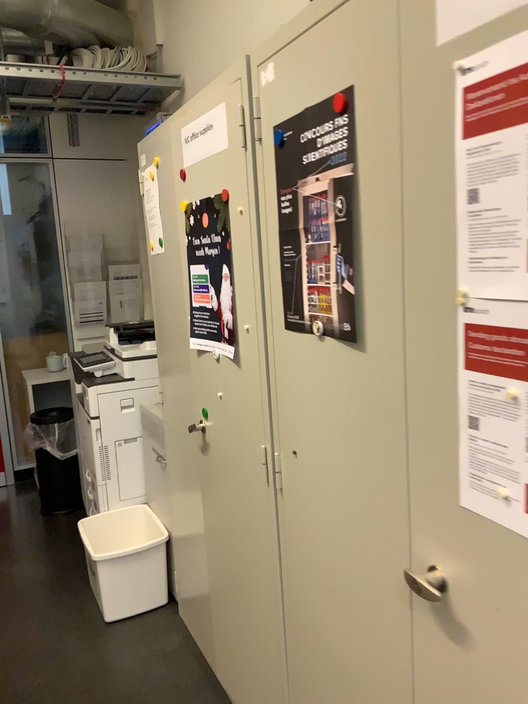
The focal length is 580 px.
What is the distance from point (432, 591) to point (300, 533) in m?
0.45

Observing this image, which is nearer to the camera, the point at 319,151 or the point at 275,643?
the point at 319,151

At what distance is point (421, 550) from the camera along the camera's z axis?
0.92 m

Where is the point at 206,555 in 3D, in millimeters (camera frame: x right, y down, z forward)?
(-188, 701, 1940)

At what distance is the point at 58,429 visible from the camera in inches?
140

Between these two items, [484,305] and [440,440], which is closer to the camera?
[484,305]

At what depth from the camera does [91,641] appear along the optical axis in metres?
2.28

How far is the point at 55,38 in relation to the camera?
10.2ft

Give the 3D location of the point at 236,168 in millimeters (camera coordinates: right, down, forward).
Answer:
(-62, -414, 1372)

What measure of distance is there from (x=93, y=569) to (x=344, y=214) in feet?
6.61

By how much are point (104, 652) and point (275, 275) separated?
174 cm

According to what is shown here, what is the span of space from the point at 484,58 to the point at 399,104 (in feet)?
0.54

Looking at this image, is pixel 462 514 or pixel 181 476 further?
pixel 181 476

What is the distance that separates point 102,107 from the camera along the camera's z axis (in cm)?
338

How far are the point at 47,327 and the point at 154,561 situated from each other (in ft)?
7.46

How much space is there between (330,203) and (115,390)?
6.25 ft

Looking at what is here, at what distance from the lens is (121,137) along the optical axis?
13.7 feet

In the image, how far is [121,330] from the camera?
2875mm

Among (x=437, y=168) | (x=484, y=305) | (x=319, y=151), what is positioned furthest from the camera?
(x=319, y=151)

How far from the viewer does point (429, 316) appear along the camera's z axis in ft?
2.76

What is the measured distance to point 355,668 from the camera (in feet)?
3.82

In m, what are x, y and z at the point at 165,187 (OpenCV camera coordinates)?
(-0.32, -0.52, 1.93)

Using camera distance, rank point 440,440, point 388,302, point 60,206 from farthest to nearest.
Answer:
point 60,206
point 388,302
point 440,440
